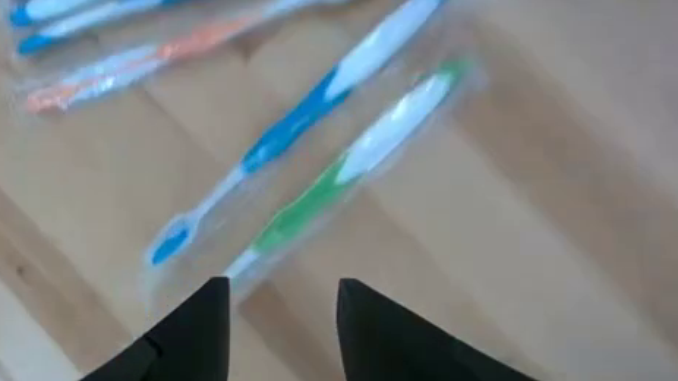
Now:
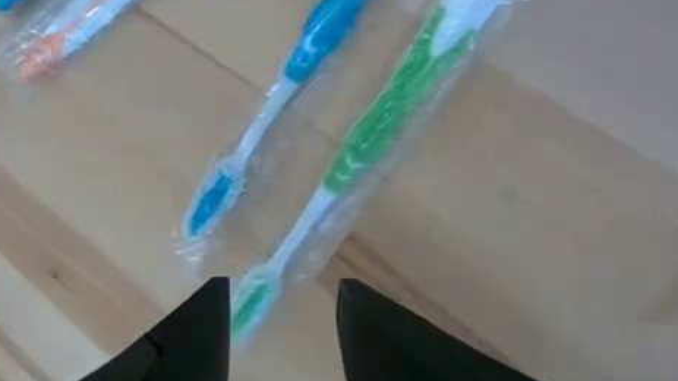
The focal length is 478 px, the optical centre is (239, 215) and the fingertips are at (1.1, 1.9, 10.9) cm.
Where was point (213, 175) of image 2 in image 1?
[176, 223]
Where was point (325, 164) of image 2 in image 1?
[256, 233]
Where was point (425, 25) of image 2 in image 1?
[335, 162]
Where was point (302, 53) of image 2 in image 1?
[254, 156]
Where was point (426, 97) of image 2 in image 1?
[329, 206]
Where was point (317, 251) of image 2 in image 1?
[241, 290]
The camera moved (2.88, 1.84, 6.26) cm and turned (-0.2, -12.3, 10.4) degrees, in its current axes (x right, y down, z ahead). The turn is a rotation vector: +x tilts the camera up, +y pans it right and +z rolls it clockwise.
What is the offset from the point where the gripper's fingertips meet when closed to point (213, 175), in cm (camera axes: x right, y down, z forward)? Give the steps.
Match in image 1: (176, 223)
Lens distortion: small
With the camera's turn undone = (176, 223) rotated by (0.2, 12.3, -10.4) degrees = (281, 223)
Shift in x = 281 − 213 = 68 px
Pixels from centre = 281 − 239 = 42 px
Depth = (focal length × move right − pixels from centre × move ahead) ÷ shift = (478 × 2.88 − 42 × 6.26) ÷ 68 = (1376.64 − 262.92) ÷ 68 = 1113.72 ÷ 68 = 16.4 cm
Right of the camera = (x − centre x) × depth ÷ focal length = (213 − 239) × 16.4 ÷ 478 = -0.9 cm
Down from the camera = (y − centre y) × depth ÷ focal length = (175 − 215) × 16.4 ÷ 478 = -1.4 cm
Offset = (right, down, depth) − fingertips = (-0.9, -1.4, 16.4) − (1.1, 1.9, 10.9) = (-2.0, -3.3, 5.5) cm
If I closed now, would that point be between the fingertips? no
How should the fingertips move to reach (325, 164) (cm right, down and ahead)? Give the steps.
Match in image 1: (256, 233)
Lens distortion: small
With the camera's turn undone = (256, 233) rotated by (0.2, 12.3, -10.4) degrees = (364, 219)
Shift in y = 219 − 164 = 55 px
Pixels from centre = 219 − 215 = 4 px
Depth = (focal length × move down − pixels from centre × move ahead) ÷ shift = (478 × 1.84 − 4 × 6.26) ÷ 55 = (879.52 − 25.04) ÷ 55 = 854.48 ÷ 55 = 15.5 cm
Right of the camera = (x − centre x) × depth ÷ focal length = (325 − 239) × 15.5 ÷ 478 = 2.8 cm
Down from the camera = (y − centre y) × depth ÷ focal length = (164 − 215) × 15.5 ÷ 478 = -1.7 cm
Offset = (right, down, depth) − fingertips = (2.8, -1.7, 15.5) − (1.1, 1.9, 10.9) = (1.7, -3.6, 4.6) cm
If I closed now, would that point be between the fingertips? no
